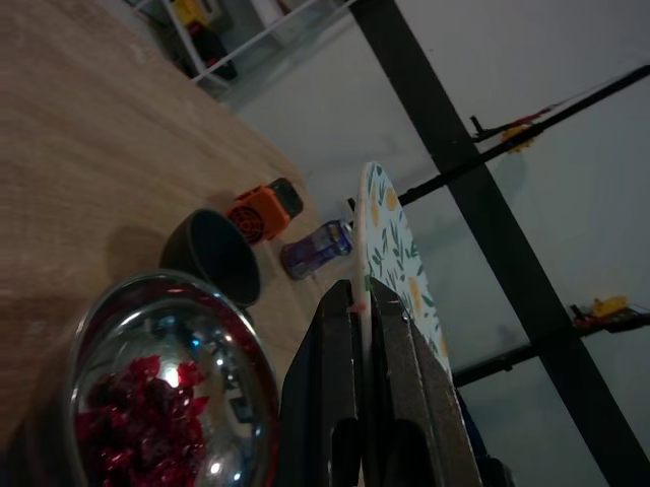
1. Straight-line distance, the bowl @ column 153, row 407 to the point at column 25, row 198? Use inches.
Straight line: 6.6 in.
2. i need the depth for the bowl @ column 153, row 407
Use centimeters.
25.1 cm, roughly.
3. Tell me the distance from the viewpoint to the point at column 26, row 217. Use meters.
It's about 0.266 m away.
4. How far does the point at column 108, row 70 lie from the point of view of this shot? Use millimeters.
436 mm.
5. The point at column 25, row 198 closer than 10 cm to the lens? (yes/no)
No
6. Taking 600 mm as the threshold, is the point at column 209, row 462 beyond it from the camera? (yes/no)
No
